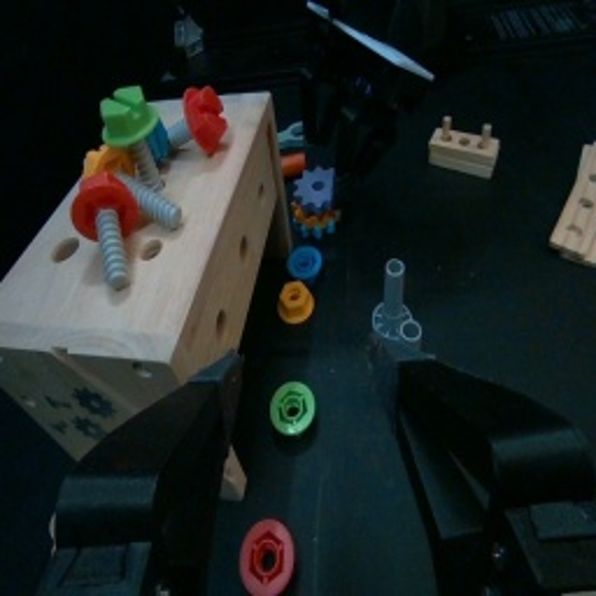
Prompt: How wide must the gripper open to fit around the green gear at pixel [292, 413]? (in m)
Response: 0.031 m

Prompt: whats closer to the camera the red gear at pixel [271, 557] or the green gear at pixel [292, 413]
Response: the red gear

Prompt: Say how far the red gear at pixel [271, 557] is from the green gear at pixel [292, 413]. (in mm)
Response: 72 mm

